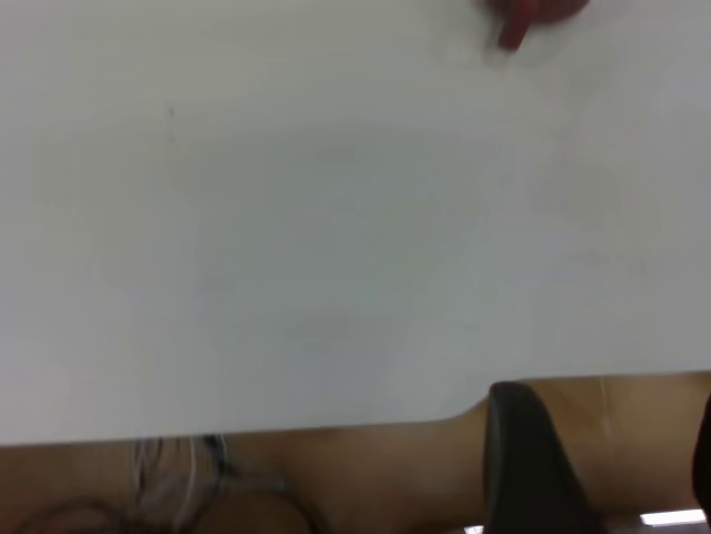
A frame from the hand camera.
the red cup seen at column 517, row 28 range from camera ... 48 cm
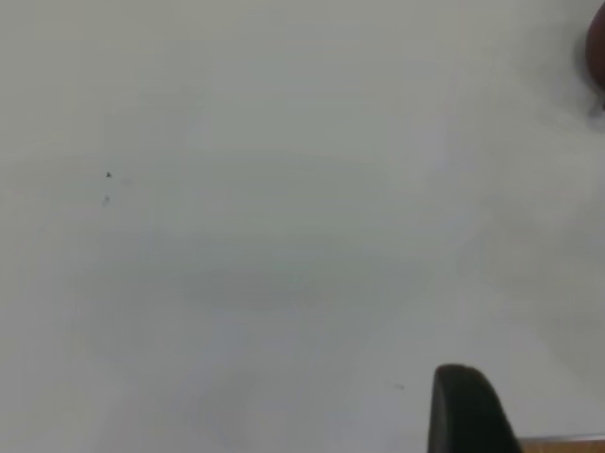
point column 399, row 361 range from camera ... 49 cm
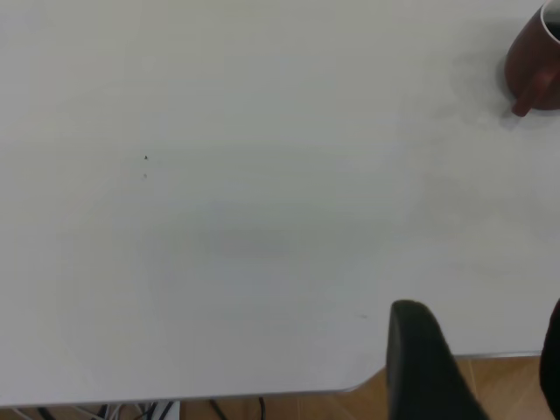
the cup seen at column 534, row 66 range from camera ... 54 cm
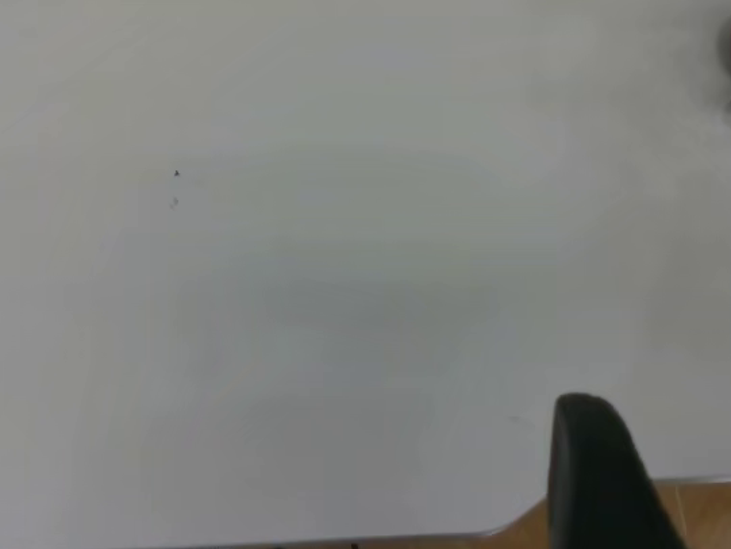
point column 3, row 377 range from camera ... 49 cm
